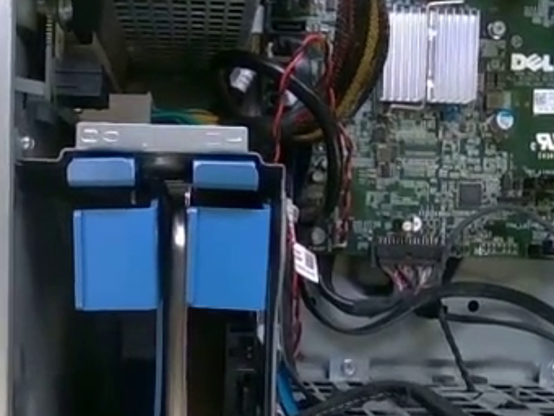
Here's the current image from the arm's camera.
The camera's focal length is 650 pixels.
Which has the lower depth value, point (x=213, y=15) or point (x=423, y=364)?
=> Point (x=213, y=15).
Give me the range from the camera to point (x=98, y=20).
=> 8 inches.
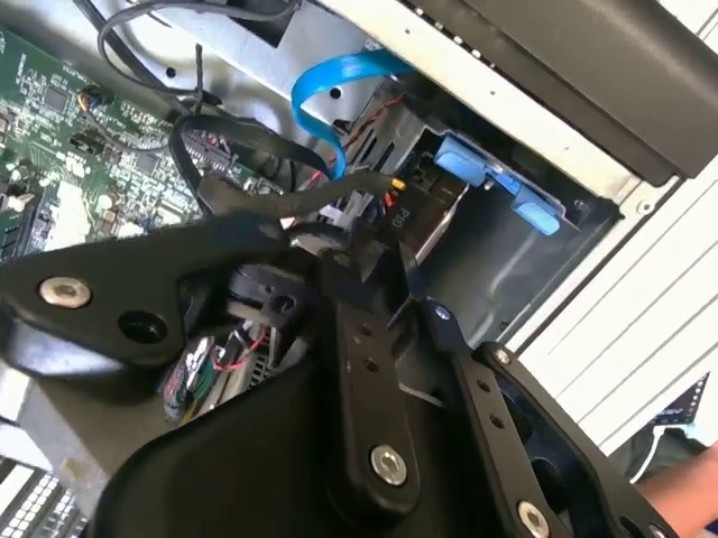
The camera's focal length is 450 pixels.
Which has the lower depth value, point (x=660, y=214) or point (x=583, y=110)?
=> Point (x=583, y=110).
Give me the range from the camera to point (x=439, y=332).
=> 4 inches.
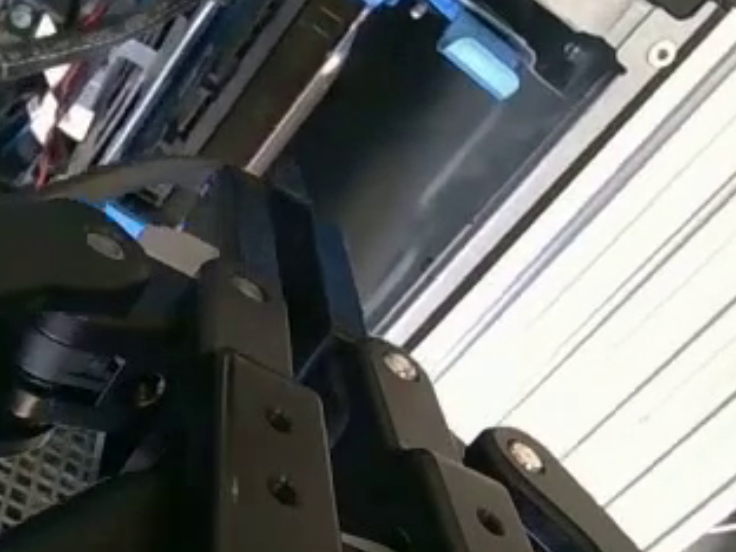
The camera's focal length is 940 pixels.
Which has the lower depth value, point (x=350, y=178) or point (x=220, y=357)?
=> Point (x=220, y=357).
Give me the range from the camera to point (x=281, y=546).
=> 3 inches.
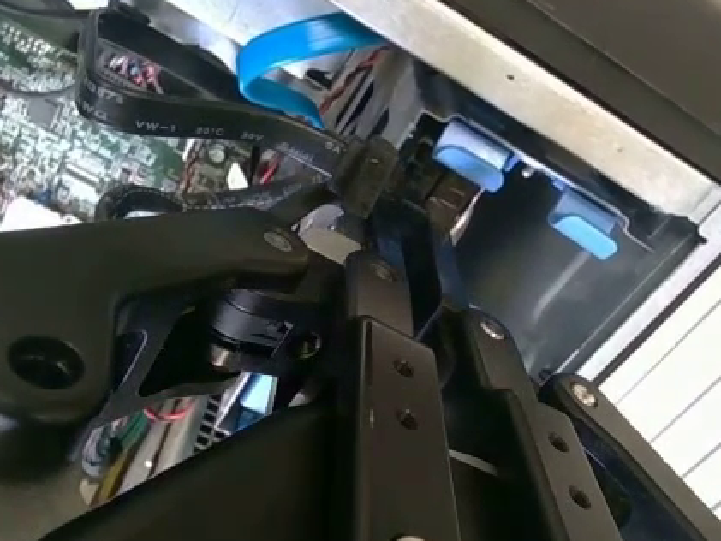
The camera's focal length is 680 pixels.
Which has the lower depth value, point (x=170, y=81) or point (x=605, y=505)?
=> Point (x=605, y=505).
Give me the range from the camera to point (x=52, y=435).
=> 3 inches.
